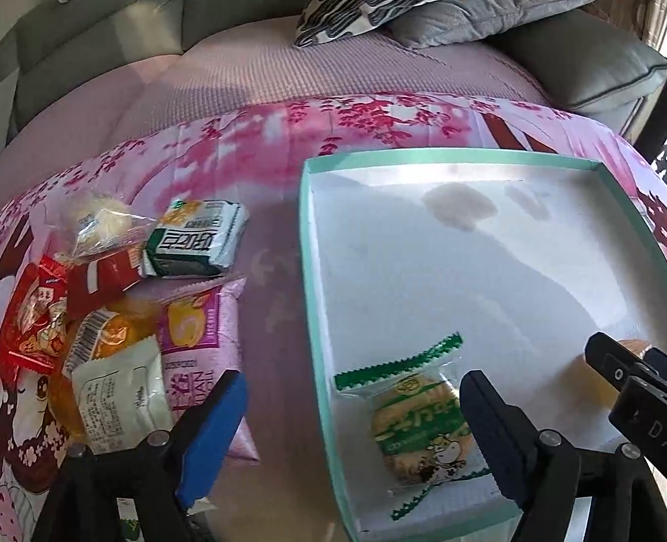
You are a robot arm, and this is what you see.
Which is closer: pixel <188, 48>, pixel <372, 131>?
=> Pixel <372, 131>
how far apart the green biscuit packet near <417, 423> and the teal-rimmed tray near <313, 297>
=> 7.9 centimetres
Quick one: the green biscuit packet near <417, 423> or the teal-rimmed tray near <313, 297>, which is farther out from the camera?
=> The teal-rimmed tray
